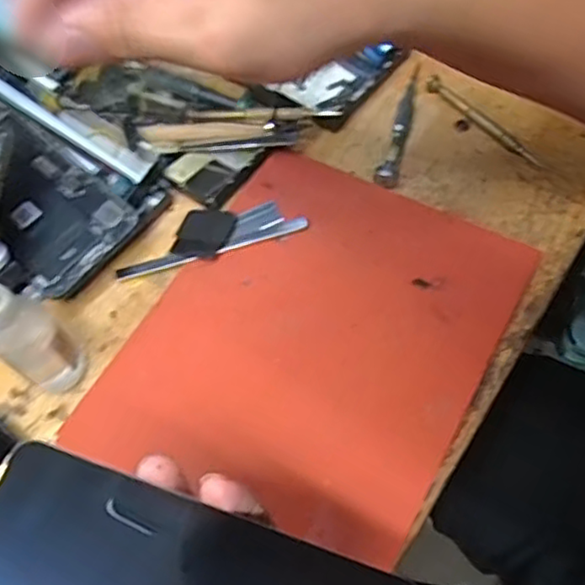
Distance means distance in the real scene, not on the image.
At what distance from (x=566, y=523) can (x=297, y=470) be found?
0.710 feet

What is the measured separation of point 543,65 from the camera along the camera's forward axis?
27.0 cm

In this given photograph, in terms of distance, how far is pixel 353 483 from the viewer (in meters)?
0.360

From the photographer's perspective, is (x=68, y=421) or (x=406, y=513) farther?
(x=68, y=421)

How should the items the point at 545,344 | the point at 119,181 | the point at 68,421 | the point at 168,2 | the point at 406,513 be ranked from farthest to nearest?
the point at 545,344, the point at 119,181, the point at 68,421, the point at 406,513, the point at 168,2

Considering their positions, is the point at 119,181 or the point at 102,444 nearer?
the point at 102,444

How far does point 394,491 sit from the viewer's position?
1.171 ft

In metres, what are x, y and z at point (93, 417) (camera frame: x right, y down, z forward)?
(-0.114, 0.072, 0.388)

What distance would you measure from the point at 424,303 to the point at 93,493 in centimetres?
24.0

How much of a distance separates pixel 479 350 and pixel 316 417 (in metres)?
0.106

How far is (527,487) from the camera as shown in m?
0.458

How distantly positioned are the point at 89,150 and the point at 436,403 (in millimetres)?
287

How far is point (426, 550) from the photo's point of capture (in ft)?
1.795

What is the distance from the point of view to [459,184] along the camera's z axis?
45.7 cm

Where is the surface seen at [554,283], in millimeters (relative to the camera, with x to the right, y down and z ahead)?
(168, -6, 411)

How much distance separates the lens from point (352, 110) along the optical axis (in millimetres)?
488

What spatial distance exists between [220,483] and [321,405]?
6.20 inches

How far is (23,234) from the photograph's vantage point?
0.431 meters

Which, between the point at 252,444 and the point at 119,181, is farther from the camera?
the point at 119,181

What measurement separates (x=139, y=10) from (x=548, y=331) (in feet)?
2.929

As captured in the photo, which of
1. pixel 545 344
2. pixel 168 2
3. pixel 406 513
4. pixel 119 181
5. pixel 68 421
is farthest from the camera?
pixel 545 344

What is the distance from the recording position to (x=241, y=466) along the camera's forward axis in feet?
1.211

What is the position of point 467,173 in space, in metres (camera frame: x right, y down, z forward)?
(0.125, -0.084, 0.462)
